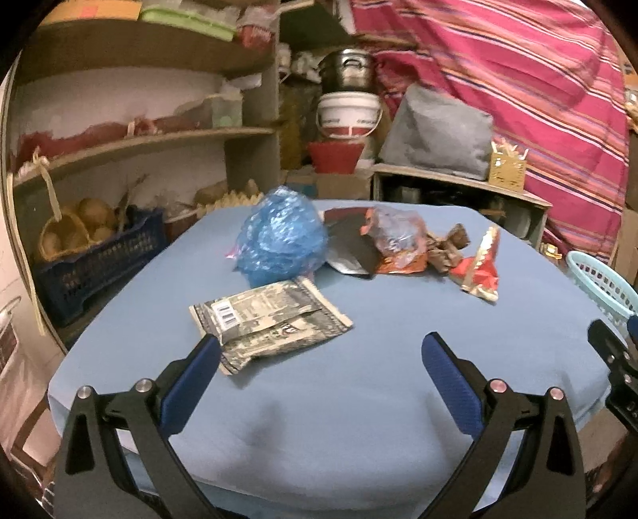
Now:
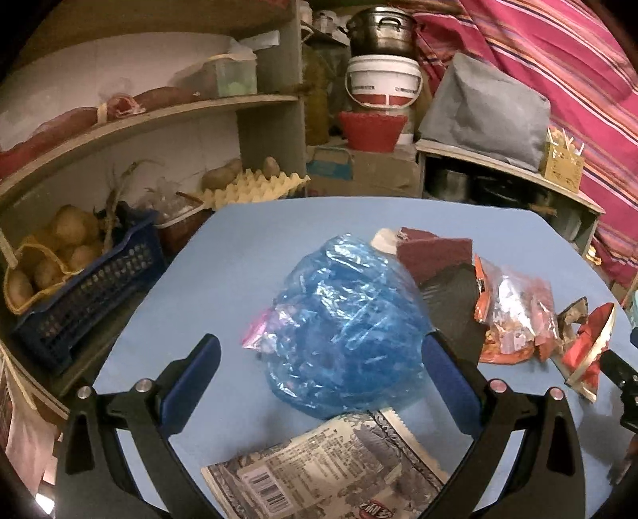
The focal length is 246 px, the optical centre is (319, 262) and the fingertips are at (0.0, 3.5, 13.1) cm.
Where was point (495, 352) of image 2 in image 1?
[392, 267]
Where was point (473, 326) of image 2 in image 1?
[371, 251]
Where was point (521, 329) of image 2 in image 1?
[412, 252]
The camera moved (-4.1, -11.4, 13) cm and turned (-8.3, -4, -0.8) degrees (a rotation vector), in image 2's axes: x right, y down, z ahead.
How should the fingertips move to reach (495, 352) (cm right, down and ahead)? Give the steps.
In image 1: (392, 267)
Lens distortion: too large to triangulate
Depth by eye ≈ 16.4 cm
Right of the camera ≈ 15.4 cm
Down from the camera ≈ 7.9 cm
From the fingertips = (right, down, depth) - fingertips = (15.4, 7.9, 16.4) - (0.0, 3.5, 13.1) = (15.4, 4.4, 3.3) cm
Would the fingertips close on that exact spot? no
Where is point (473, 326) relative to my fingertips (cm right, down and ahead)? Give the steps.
In image 1: (371, 251)
Lens distortion: too large to triangulate
Depth by eye ≈ 15.0 cm
Right of the camera ≈ 11.3 cm
Down from the camera ≈ 4.7 cm
From the fingertips = (right, down, depth) - fingertips = (11.3, 4.7, 15.0) - (0.0, 3.5, 13.1) = (11.3, 1.2, 1.9) cm
Would the fingertips close on that exact spot? no
